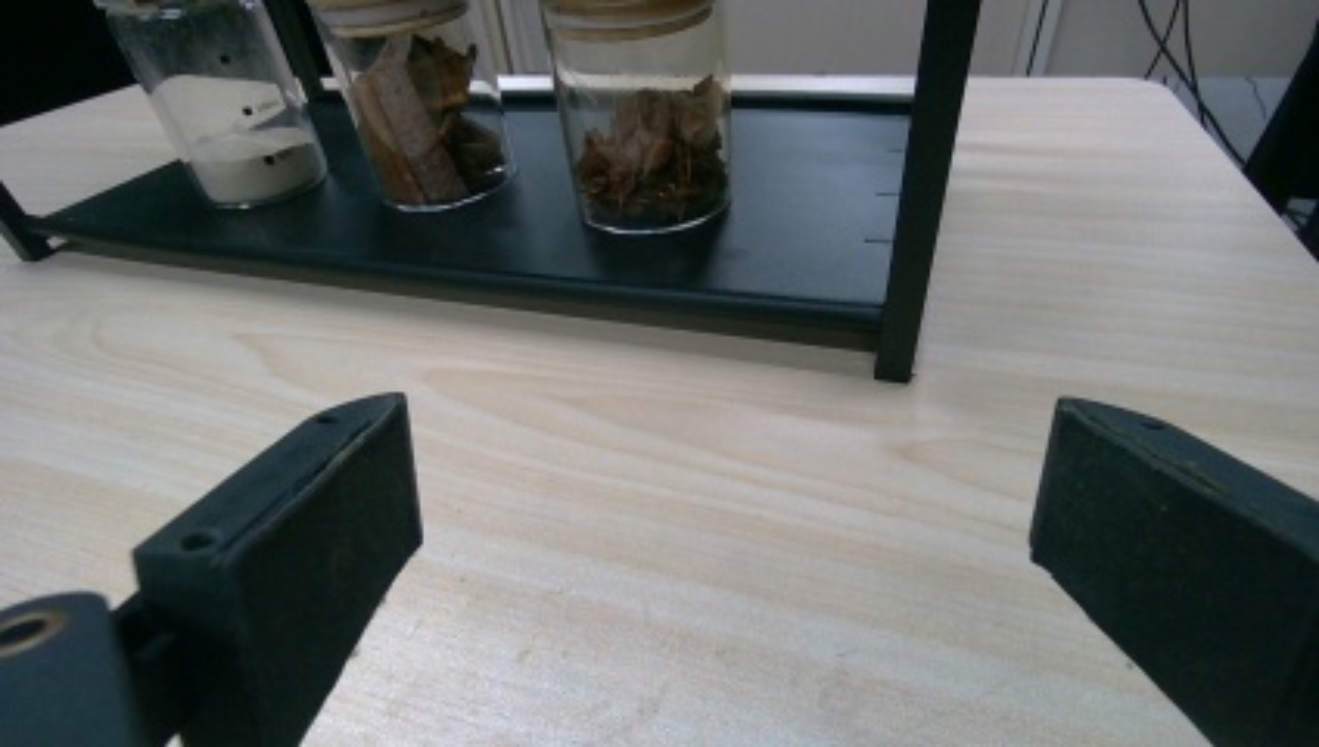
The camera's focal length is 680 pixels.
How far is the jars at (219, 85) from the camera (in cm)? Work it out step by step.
Physical size ≈ 5.9 cm
Opposite edges: (158, 117), (282, 53)
Size in the image = √((282 - 158)² + (117 - 53)²) = 140 px
Depth = focal length × physical size / size in the image = 680 × 5.9 / 140 = 28.7 cm
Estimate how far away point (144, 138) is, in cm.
46.4
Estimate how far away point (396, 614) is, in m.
0.148
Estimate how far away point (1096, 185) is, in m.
0.286
